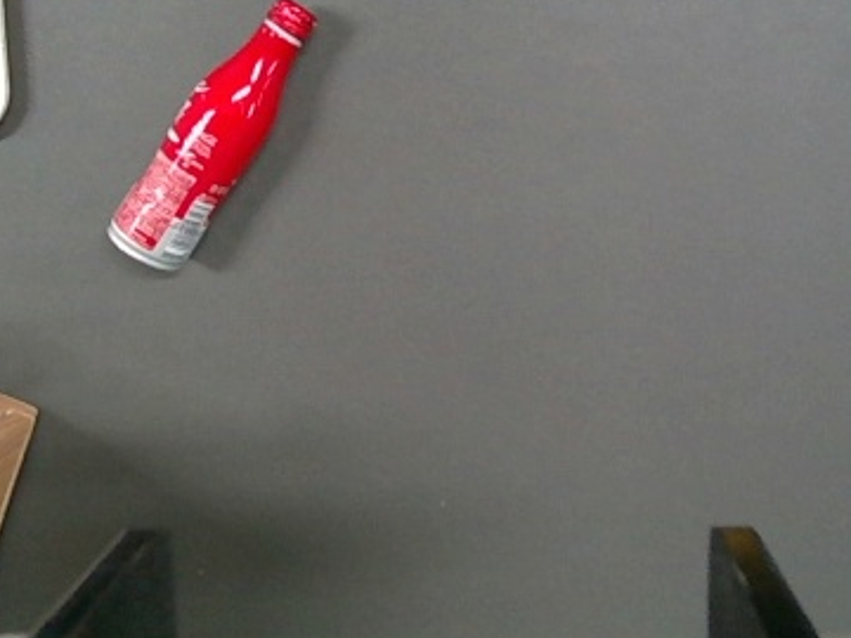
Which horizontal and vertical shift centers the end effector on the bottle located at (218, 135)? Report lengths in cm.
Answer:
Left: 15.5 cm, up: 6.1 cm
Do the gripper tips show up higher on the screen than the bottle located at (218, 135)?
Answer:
No
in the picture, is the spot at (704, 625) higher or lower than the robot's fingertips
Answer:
Lower
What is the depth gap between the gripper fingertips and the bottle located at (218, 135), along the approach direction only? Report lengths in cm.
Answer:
About 40.6 cm
